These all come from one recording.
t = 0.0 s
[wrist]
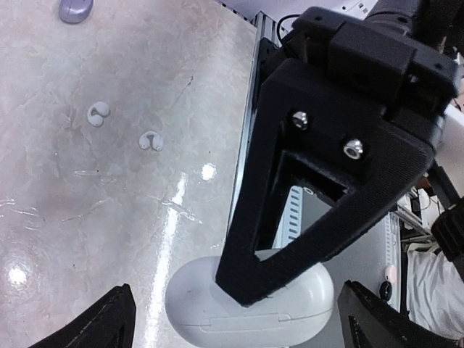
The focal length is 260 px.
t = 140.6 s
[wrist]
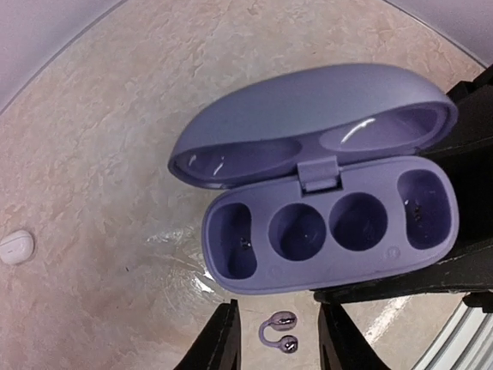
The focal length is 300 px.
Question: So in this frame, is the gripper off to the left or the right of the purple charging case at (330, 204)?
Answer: left

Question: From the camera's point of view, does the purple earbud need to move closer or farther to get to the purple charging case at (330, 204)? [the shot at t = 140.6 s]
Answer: closer

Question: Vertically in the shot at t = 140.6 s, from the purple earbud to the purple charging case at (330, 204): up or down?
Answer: up

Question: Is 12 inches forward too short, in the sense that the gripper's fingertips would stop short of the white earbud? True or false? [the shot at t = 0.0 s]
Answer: False

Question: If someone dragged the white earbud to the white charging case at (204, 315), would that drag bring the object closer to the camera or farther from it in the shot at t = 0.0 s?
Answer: closer

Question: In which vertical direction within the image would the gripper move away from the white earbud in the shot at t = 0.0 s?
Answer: down

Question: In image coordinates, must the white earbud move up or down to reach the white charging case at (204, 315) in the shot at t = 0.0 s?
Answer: down

